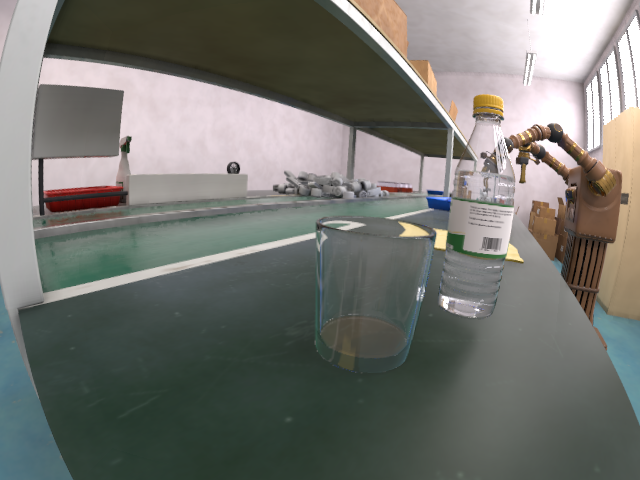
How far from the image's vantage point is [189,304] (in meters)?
0.266

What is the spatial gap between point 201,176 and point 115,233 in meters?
0.677

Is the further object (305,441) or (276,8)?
(276,8)

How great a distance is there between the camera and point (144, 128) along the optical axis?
3.053 metres

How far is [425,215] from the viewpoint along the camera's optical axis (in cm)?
117.8

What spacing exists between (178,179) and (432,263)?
3.249ft

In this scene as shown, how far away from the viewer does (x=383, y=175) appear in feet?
21.061

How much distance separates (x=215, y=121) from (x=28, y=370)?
4.286m

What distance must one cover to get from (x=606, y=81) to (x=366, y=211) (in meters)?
4.728

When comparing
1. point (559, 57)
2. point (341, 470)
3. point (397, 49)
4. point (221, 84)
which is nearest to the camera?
point (341, 470)

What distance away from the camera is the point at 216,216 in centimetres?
83.7

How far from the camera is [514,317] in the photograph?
268 millimetres

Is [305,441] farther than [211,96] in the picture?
No

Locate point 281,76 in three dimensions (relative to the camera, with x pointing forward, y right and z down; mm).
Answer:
(1170, -163, -692)

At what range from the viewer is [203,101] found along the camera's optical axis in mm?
3663

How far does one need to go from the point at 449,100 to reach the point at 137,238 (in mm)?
6322

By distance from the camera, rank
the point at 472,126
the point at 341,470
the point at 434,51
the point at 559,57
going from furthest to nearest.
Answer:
the point at 472,126 > the point at 434,51 > the point at 559,57 > the point at 341,470

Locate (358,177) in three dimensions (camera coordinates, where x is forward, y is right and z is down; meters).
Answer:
(6.752, 0.862, -1.399)

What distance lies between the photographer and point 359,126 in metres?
2.125

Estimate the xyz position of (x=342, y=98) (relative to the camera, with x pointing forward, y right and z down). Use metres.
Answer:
(1.498, 0.118, -0.744)

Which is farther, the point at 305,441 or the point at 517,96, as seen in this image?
the point at 517,96

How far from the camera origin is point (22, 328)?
16.4 centimetres

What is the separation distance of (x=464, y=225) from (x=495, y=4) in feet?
13.772
